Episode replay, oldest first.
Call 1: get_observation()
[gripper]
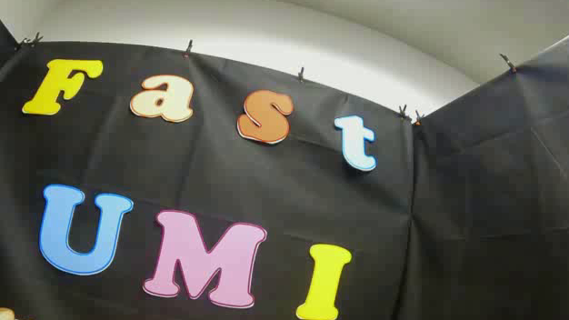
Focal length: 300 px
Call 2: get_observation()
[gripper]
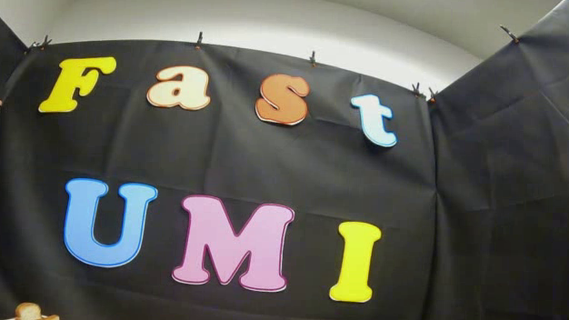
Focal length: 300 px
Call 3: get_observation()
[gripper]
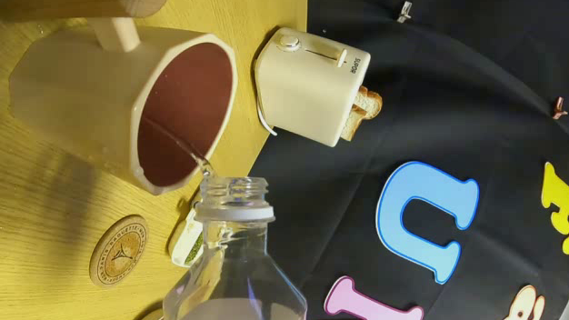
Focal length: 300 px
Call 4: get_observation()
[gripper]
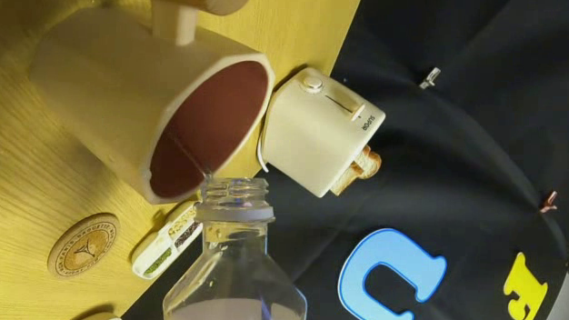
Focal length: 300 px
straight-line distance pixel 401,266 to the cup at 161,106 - 0.83 meters.
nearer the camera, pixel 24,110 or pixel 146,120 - Pixel 146,120.
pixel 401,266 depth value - 0.74 meters.
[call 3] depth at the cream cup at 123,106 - 0.08 meters.
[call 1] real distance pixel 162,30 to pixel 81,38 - 0.51 meters.
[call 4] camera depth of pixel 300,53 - 0.45 meters.
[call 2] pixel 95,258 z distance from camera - 0.72 meters.
